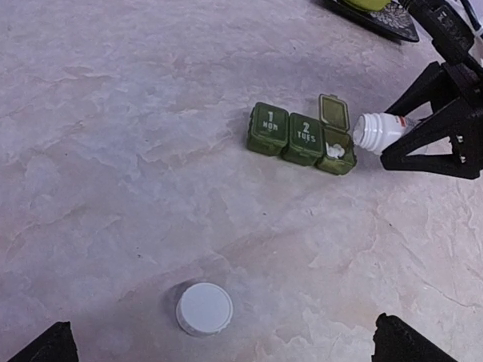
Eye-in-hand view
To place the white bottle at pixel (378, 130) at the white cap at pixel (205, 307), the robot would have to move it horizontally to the left in the image.
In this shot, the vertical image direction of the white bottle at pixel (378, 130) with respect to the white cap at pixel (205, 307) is up.
